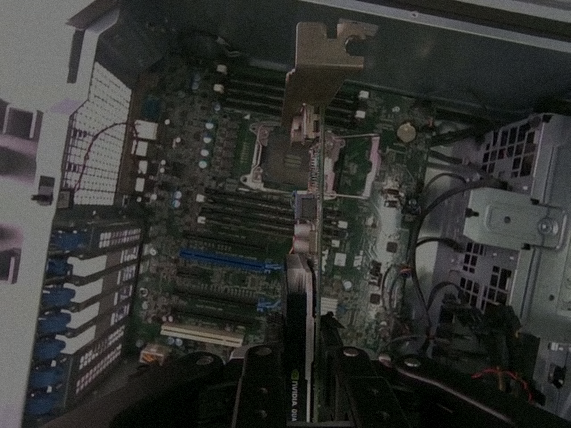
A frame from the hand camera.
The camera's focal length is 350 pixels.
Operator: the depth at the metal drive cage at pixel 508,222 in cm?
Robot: approx. 29.9 cm
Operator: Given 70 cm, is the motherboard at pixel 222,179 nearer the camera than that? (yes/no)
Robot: yes
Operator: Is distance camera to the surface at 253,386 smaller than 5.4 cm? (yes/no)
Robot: no
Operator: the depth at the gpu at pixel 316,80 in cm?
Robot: approx. 11.9 cm
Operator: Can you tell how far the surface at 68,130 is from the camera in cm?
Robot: approx. 22.5 cm
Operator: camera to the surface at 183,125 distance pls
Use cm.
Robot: approx. 37.2 cm
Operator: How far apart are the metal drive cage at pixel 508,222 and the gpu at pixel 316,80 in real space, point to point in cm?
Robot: approx. 26.1 cm
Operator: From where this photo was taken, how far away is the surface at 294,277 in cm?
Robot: approx. 14.0 cm
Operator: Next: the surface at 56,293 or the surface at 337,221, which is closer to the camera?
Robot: the surface at 56,293
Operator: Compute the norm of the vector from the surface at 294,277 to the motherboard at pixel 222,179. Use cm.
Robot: approx. 25.3 cm
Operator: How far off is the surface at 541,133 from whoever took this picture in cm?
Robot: approx. 30.3 cm
